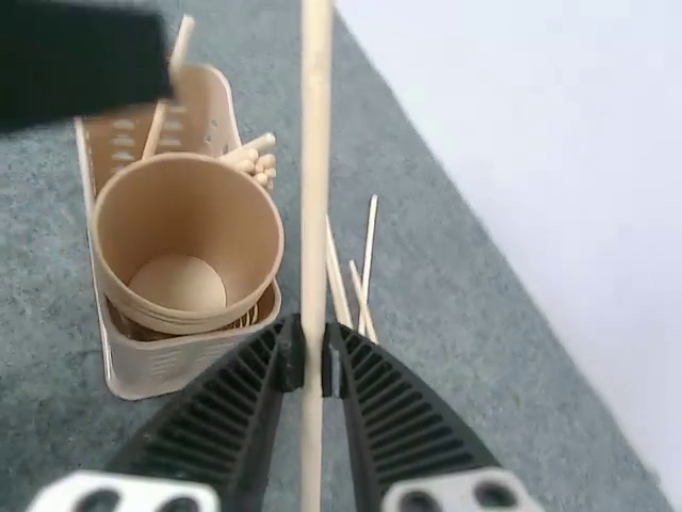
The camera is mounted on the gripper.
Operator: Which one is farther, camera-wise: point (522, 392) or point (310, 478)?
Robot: Point (522, 392)
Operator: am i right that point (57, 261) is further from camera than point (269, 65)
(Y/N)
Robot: N
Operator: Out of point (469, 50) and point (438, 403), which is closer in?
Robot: Point (438, 403)
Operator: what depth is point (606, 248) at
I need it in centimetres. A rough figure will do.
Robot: 50 cm
